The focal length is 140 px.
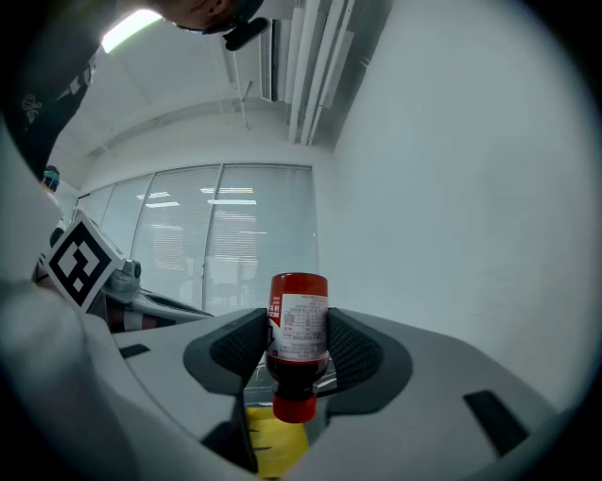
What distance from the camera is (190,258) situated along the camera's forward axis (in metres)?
1.202

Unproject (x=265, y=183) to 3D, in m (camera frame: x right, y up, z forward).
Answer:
(-0.404, 0.638, 1.510)

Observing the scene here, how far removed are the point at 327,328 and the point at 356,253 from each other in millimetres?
1108

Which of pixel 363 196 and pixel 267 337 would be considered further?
pixel 363 196

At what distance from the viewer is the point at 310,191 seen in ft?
5.128

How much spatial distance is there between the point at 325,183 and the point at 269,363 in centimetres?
170.5

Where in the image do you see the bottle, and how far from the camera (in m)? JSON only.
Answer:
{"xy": [299, 330], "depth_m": 0.094}

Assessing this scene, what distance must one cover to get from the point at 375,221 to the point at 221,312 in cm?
148.6

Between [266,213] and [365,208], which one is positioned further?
[266,213]

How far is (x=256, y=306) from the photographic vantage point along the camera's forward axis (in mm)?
1200

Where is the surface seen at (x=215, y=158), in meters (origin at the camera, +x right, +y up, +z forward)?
(-1.077, 1.041, 1.495)

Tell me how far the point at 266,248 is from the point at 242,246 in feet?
0.789

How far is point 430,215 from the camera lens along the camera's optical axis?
0.485 m

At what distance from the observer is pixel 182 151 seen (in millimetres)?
1465

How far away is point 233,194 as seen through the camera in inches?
56.33

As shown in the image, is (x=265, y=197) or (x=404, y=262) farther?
(x=265, y=197)

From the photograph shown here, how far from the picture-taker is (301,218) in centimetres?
146.9

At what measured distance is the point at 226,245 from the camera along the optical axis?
50.88 inches
